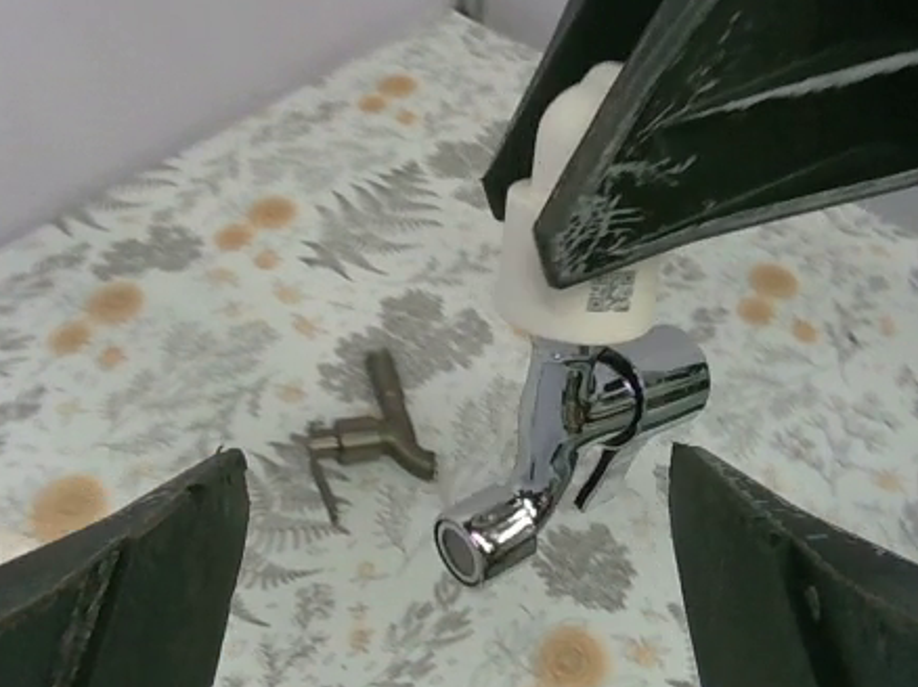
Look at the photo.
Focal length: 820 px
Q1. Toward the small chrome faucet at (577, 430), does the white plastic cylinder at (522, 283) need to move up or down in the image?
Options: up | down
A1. down

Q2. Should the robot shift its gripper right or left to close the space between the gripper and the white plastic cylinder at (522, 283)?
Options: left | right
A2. right

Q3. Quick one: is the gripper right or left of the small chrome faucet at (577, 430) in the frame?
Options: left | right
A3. left

